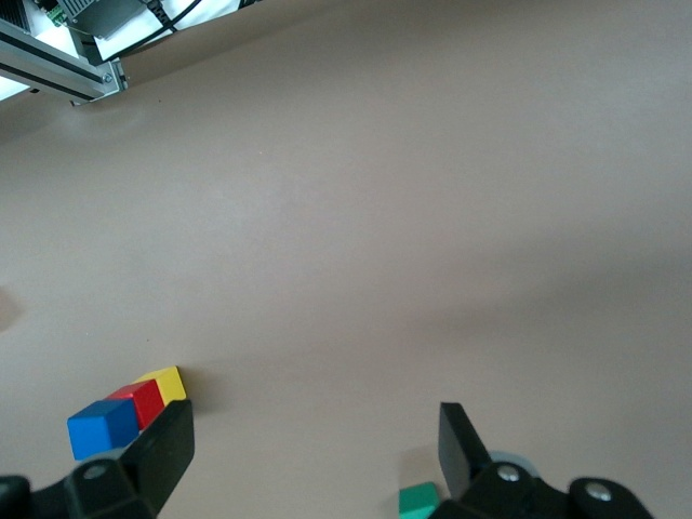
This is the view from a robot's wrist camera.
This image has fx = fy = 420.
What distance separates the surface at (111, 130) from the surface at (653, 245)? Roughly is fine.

Around 72 centimetres.

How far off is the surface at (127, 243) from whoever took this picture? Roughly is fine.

Around 59 centimetres.

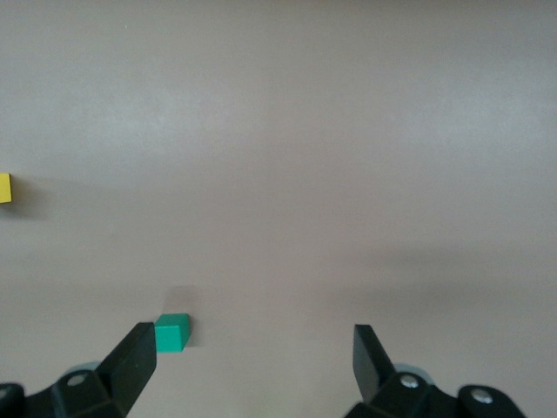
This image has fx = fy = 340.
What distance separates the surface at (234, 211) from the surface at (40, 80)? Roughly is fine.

Around 39 centimetres.

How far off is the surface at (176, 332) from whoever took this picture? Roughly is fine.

Around 58 centimetres.

